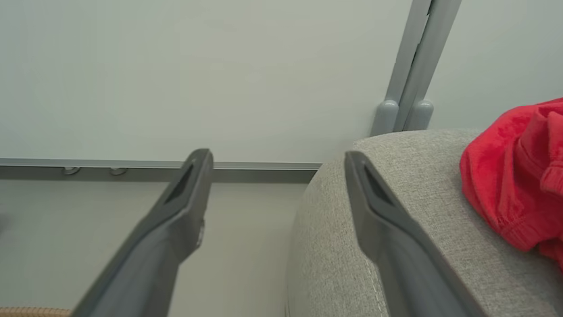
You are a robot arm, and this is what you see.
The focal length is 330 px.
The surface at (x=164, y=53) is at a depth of 52.2cm.
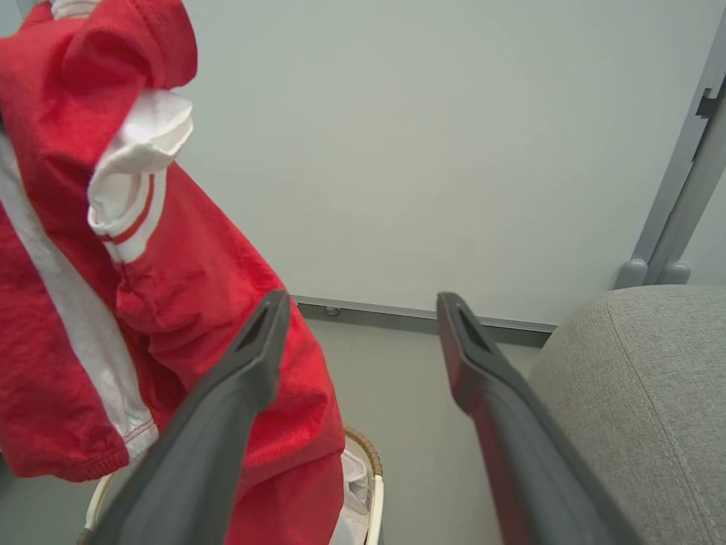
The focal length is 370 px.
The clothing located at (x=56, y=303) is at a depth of 16.1cm.
